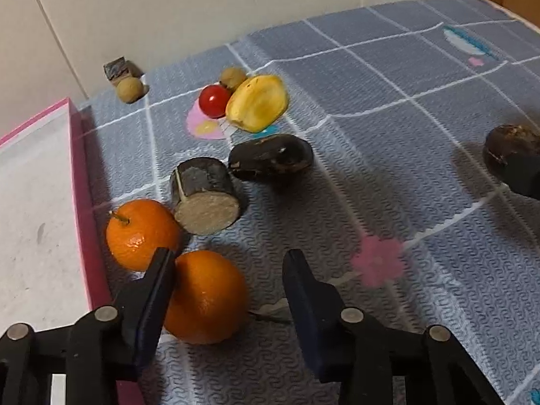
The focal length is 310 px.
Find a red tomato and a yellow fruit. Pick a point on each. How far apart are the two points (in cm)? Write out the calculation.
Red tomato: pixel (214, 97), depth: about 23.1 cm
Yellow fruit: pixel (259, 102), depth: about 21.7 cm
Gap across the image: about 3.3 cm
Depth gap = 23.1 - 21.7 = 1.4 cm
Straight-line distance = sqrt(gap across the image^2 + depth gap^2) = sqrt(3.3^2 + 1.4^2) = 3.6 cm
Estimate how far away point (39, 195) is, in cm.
23.1
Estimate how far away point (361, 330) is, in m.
0.07
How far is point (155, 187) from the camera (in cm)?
20.6
